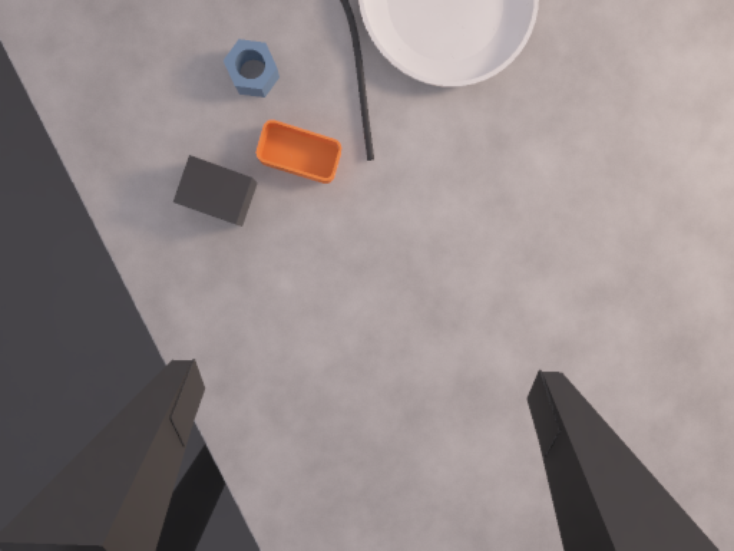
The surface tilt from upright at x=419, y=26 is 90°.
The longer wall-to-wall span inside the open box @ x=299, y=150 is 6 cm.
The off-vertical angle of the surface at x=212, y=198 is 90°.
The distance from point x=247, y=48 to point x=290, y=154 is 9 cm.
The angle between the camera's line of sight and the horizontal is 85°.
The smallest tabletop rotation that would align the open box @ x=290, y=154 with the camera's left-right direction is 16°.
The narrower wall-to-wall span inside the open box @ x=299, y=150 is 3 cm.
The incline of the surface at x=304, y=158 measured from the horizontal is 0°.
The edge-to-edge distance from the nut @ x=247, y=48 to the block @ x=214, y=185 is 7 cm.
